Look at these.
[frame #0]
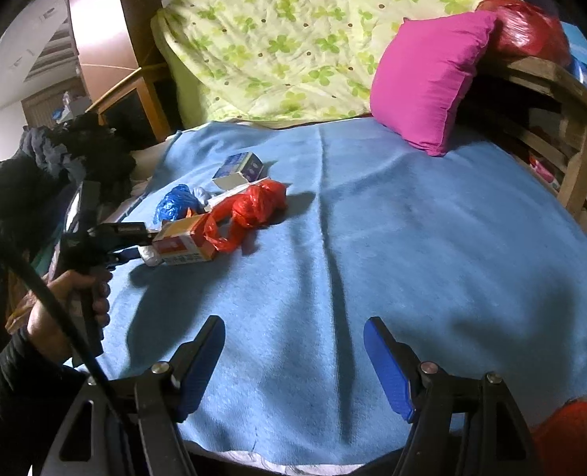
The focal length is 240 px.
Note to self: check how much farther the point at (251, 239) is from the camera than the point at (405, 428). About 18.8 cm
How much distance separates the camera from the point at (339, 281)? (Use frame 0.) About 22.3 cm
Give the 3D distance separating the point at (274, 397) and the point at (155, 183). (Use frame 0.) About 68.3 cm
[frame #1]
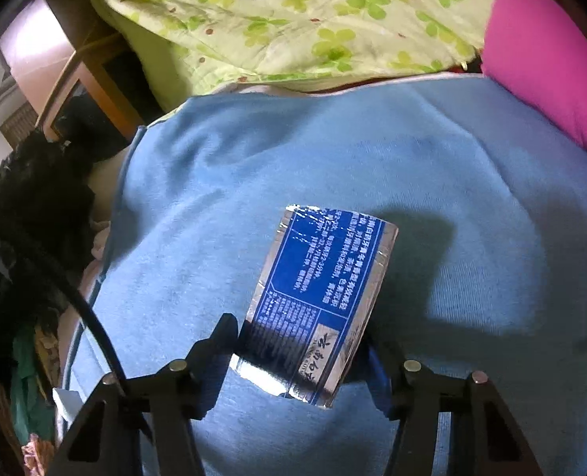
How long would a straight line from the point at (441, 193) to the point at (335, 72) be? About 36.2 cm
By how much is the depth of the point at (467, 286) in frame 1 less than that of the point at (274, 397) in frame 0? 4.6 cm
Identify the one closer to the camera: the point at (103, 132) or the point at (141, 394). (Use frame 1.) The point at (141, 394)
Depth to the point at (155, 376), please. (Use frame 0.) About 6.4 cm
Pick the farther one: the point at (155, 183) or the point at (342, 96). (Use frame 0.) The point at (342, 96)
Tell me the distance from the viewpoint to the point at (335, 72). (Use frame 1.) About 37.5 cm
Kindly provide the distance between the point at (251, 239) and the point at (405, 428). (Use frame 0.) About 26.6 cm
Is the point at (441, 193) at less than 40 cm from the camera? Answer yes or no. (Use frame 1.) Yes
